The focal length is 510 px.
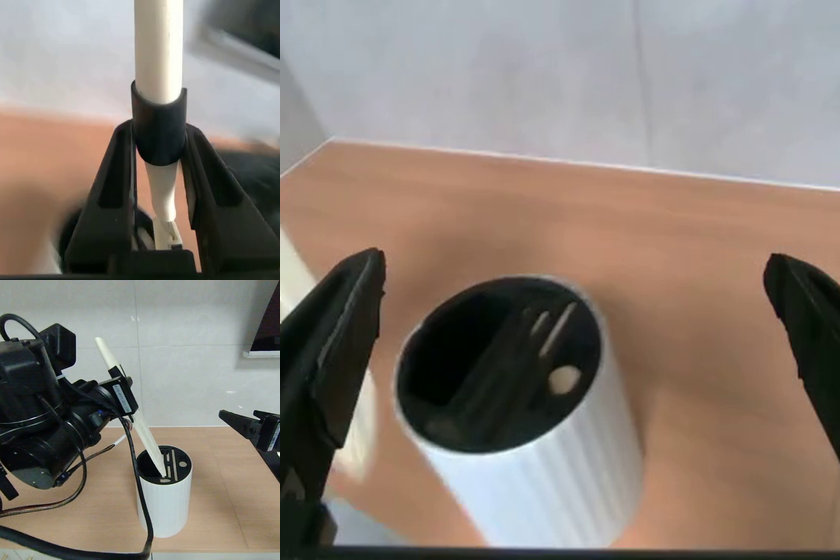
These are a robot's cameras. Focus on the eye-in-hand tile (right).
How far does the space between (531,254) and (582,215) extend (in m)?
0.10

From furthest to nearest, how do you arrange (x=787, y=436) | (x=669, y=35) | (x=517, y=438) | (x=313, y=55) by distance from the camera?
(x=313, y=55) → (x=669, y=35) → (x=787, y=436) → (x=517, y=438)

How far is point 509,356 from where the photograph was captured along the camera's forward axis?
0.35m

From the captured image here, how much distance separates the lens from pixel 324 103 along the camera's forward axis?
43.16 inches

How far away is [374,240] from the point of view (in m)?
0.87

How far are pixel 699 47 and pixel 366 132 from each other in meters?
0.77

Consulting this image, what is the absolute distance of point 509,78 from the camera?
81.1 centimetres

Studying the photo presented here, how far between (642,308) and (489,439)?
36.2 centimetres

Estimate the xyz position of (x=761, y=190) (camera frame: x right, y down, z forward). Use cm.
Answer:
(27.8, -12.4, 71.1)

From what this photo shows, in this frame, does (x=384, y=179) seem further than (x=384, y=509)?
Yes

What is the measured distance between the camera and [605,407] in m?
0.33

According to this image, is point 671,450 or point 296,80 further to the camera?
point 296,80

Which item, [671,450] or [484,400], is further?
[671,450]

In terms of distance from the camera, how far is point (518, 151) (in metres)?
0.92

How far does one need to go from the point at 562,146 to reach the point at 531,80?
0.12 m

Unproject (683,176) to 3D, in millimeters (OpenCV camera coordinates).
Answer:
(186, -157, 776)

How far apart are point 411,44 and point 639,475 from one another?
78.4cm

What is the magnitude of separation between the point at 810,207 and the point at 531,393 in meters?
0.53

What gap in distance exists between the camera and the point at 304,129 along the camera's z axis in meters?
1.08

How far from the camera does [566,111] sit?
2.625ft

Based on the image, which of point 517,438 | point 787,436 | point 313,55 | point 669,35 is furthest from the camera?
point 313,55

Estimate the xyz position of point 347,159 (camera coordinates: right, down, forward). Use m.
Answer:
(-0.476, -0.270, 1.112)

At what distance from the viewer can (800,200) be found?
69.3 centimetres
